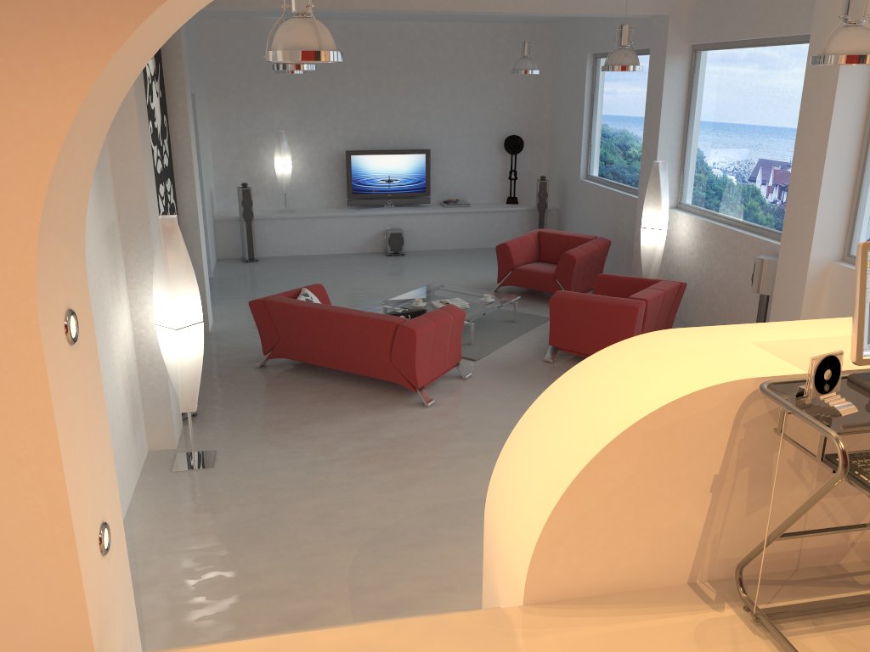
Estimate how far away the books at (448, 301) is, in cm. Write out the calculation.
Opposite edges: (431, 302), (469, 304)
Physical size ≈ 40.7 cm
Apparent size = √((469 − 431)² + (304 − 302)²) = 38 px
Focal length ≈ 750 px
Distance = focal length × physical size / apparent size = 750 × 40.7 / 38 = 803.3 cm
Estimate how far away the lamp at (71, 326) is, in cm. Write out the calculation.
Opposite edges: (68, 308), (73, 344)
Physical size ≈ 10.3 cm
Apparent size = √((73 − 68)² + (344 − 308)²) = 36 px
Distance = focal length × physical size / apparent size = 750 × 10.3 / 36 = 214.6 cm
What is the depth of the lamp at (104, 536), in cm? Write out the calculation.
Opposite edges: (104, 521), (104, 555)
Physical size ≈ 10.8 cm
Apparent size = 555 − 521 = 34 px
Distance = focal length × physical size / apparent size = 750 × 10.8 / 34 = 238.2 cm
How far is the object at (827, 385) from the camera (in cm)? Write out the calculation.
Opposite edges: (840, 350), (841, 415)
Physical size ≈ 18.4 cm
Apparent size = √((841 − 840)² + (415 − 350)²) = 65 px
Distance = focal length × physical size / apparent size = 750 × 18.4 / 65 = 212.3 cm
